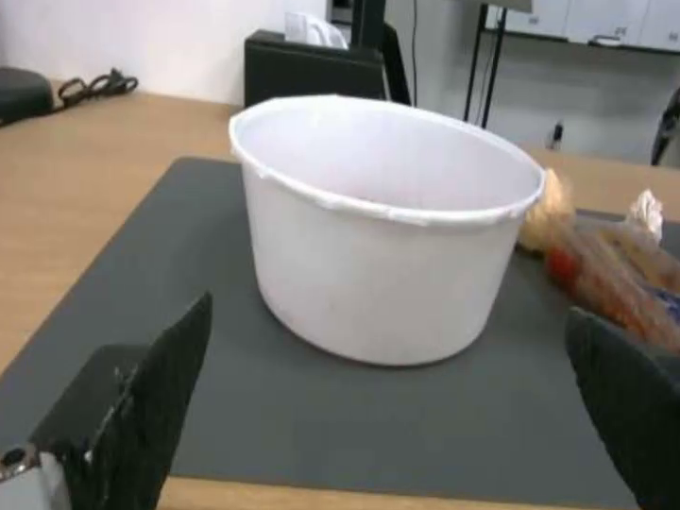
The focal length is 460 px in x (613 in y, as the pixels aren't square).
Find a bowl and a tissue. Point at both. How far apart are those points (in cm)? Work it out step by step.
Bowl: pixel (384, 227), depth: about 26.9 cm
Tissue: pixel (644, 212), depth: about 50.6 cm
Difference in the image plane: about 31.0 cm
Depth difference = 50.6 - 26.9 = 23.7 cm
Distance = sqrt(difference in the image plane^2 + depth difference^2) = sqrt(31.0^2 + 23.7^2) = 39.0 cm
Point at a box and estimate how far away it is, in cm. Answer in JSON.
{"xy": [663, 308], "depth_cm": 34.3}
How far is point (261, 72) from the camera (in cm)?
66.6
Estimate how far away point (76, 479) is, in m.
0.076
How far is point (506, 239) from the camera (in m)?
0.302
